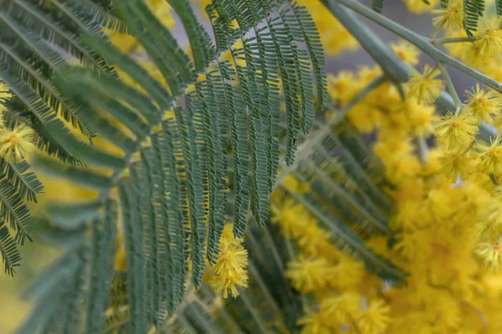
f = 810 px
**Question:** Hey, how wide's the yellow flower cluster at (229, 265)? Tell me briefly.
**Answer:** About 0.2 inches.

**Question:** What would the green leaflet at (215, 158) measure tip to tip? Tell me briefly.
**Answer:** Roughly 1.2 inches at its longest.

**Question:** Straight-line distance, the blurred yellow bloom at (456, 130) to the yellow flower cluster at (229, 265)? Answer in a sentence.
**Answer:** The distance is about 1.8 inches.

